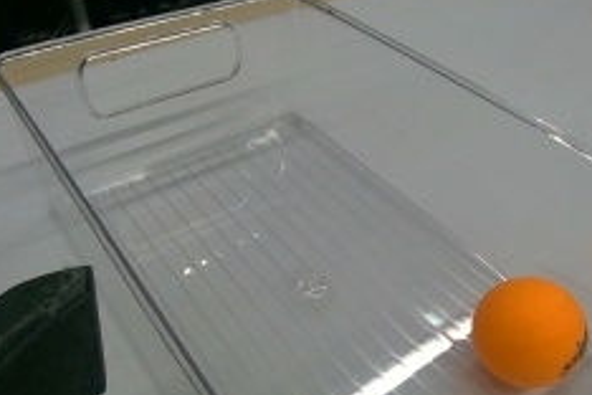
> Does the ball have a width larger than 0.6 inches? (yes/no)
yes
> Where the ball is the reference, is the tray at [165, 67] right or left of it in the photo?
left
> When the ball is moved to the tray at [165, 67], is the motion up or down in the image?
up
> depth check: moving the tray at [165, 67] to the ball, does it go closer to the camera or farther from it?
closer
